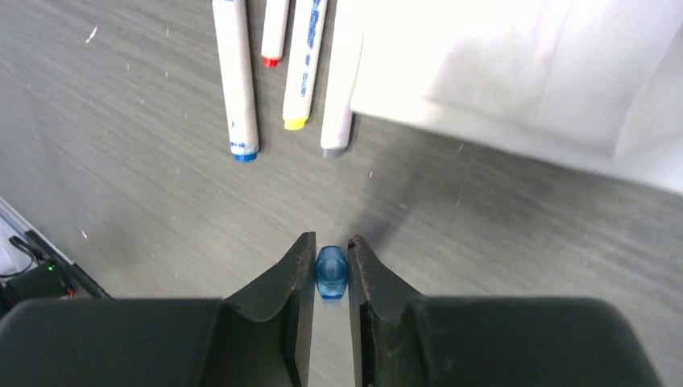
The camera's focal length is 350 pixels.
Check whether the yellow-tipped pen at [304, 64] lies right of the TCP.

No.

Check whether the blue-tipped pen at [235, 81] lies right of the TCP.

No.

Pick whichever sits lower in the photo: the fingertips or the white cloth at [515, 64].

The fingertips.

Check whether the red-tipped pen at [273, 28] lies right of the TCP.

No.

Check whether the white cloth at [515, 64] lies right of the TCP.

Yes.

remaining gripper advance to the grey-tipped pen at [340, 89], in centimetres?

4.7

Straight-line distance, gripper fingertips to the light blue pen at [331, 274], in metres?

0.025

